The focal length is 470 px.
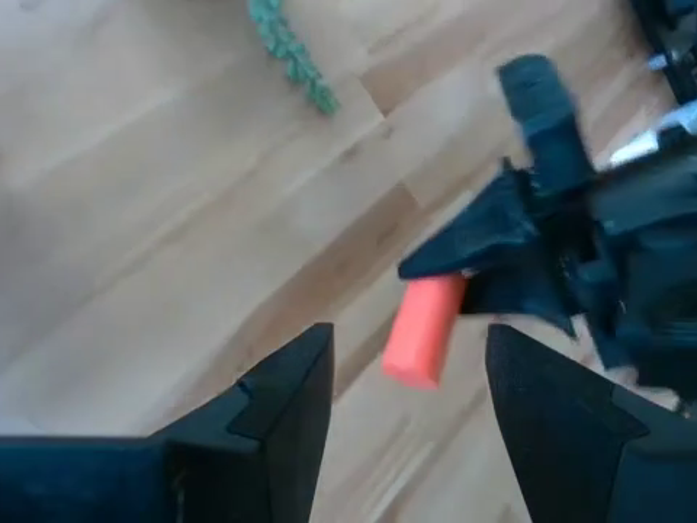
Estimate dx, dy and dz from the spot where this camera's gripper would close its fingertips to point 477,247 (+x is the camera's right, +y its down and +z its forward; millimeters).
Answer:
(47, -27, 120)

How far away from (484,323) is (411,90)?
202 mm

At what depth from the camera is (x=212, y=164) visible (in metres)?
0.305

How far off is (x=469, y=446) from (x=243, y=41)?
35.0 cm

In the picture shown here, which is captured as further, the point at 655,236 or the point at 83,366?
the point at 83,366

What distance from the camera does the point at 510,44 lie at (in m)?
0.432

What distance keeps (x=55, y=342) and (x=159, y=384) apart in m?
0.059

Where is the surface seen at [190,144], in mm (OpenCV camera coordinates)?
(-98, -73, 300)

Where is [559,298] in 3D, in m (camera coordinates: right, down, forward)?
(0.111, 0.019, 0.241)

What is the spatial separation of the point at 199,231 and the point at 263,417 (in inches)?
9.92

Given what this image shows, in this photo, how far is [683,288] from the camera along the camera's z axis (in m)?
0.189

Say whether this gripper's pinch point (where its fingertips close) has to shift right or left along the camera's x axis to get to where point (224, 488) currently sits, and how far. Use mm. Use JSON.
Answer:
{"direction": "left", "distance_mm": 29}

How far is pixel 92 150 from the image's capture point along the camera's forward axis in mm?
276

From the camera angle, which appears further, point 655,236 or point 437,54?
point 437,54

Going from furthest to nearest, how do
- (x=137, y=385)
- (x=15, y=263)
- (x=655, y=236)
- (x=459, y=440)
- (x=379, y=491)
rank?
(x=459, y=440), (x=379, y=491), (x=137, y=385), (x=15, y=263), (x=655, y=236)

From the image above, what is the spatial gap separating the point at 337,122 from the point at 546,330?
267mm

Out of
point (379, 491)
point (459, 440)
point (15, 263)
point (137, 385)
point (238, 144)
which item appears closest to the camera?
point (15, 263)

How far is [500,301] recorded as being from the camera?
0.257 meters

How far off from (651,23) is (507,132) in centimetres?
26.9

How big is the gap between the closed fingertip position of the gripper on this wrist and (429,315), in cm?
13.4

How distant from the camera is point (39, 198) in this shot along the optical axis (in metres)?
0.264

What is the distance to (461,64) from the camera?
404mm

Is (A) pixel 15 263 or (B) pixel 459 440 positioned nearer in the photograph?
(A) pixel 15 263

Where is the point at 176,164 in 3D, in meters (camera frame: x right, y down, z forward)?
(-0.105, -0.060, 0.296)

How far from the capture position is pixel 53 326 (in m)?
0.262

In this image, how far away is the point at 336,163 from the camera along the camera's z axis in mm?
344

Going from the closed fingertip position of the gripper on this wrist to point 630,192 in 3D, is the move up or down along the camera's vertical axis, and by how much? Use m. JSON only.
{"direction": "up", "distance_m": 0.051}
